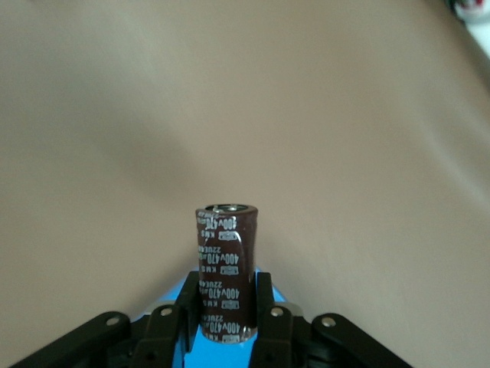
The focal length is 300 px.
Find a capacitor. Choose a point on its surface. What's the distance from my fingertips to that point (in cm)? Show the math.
Where the fingertips would meet: pixel (228, 299), depth ≈ 16.4 cm
Capacitor: pixel (226, 264), depth ≈ 12.9 cm
Ahead = object depth − fingertip depth = 12.9 − 16.4 = -3.5 cm
Right of the fingertips ≈ 0.1 cm
Down from the fingertips ≈ -2.9 cm
Total distance = √(ahead² + right² + down²) = √((-3.5)² + 0.1² + (-2.9)²) = 4.5 cm
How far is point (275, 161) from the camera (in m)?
0.313
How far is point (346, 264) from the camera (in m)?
0.322
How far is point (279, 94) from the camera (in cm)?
31.0
